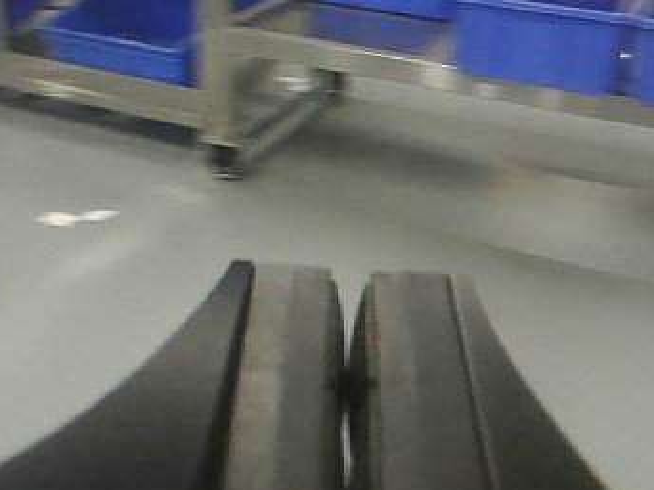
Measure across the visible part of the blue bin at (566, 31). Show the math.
Actual size: about 34.2 cm
Edge pixels: (458, 27), (626, 34)
Size in pixels = sqrt((626 - 458)^2 + (34 - 27)^2) = 168 px
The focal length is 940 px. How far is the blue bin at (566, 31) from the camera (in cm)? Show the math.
Depth = focal length * actual size / size in pixels = 940 * 34.2 / 168 = 191.4 cm
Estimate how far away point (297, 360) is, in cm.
9.6
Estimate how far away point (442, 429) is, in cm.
8.3
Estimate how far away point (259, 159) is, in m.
2.450
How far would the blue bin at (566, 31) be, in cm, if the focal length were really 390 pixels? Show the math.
Depth = focal length * actual size / size in pixels = 390 * 34.2 / 168 = 79.4 cm
